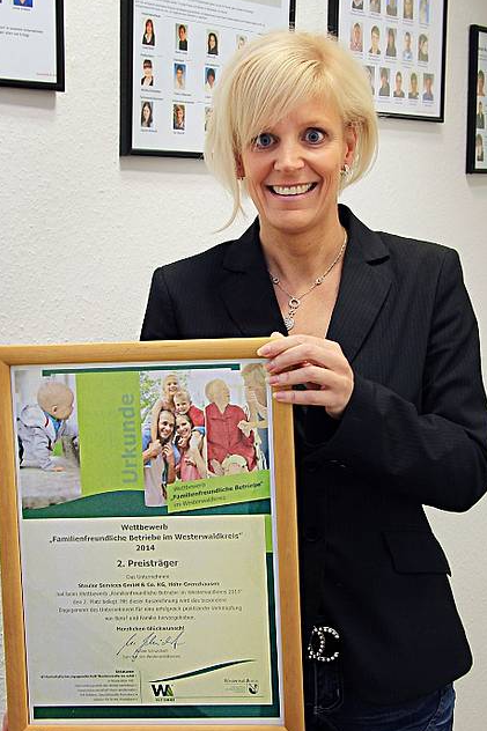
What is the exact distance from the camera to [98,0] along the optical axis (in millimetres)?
1901

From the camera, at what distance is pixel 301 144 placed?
4.91 ft

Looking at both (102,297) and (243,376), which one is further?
(102,297)

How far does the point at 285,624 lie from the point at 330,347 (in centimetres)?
36

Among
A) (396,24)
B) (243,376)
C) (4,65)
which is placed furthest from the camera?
(396,24)

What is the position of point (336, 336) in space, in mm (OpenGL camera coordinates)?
(125, 40, -1528)

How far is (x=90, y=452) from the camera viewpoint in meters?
1.42

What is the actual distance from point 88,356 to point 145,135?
71 cm

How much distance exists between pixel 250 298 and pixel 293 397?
0.23 metres

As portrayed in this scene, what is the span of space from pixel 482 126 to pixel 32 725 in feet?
6.55

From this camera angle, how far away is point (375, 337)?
1536 mm

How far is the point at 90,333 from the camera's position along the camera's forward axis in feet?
6.46

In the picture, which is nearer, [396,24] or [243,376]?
[243,376]

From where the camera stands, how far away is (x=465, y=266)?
2.88 m

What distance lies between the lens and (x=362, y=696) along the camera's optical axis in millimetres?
1513

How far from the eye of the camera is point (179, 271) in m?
1.63

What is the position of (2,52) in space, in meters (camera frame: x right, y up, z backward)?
(-0.37, 0.48, -1.74)

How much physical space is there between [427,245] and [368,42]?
41.6 inches

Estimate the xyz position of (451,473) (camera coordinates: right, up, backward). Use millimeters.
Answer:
(270, -140, -1470)

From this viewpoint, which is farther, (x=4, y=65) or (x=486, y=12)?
(x=486, y=12)

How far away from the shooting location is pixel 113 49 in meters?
1.94

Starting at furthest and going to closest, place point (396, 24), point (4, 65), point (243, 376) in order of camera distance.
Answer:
1. point (396, 24)
2. point (4, 65)
3. point (243, 376)

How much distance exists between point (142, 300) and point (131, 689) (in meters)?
0.80
